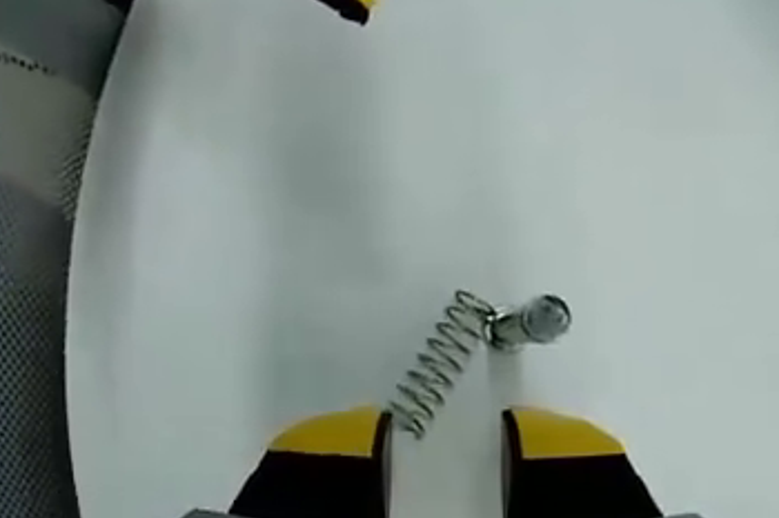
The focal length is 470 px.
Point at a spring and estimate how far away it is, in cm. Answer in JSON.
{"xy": [423, 387], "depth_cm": 15.0}
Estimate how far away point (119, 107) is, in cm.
18.1
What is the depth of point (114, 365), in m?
0.148
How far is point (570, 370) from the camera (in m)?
0.152
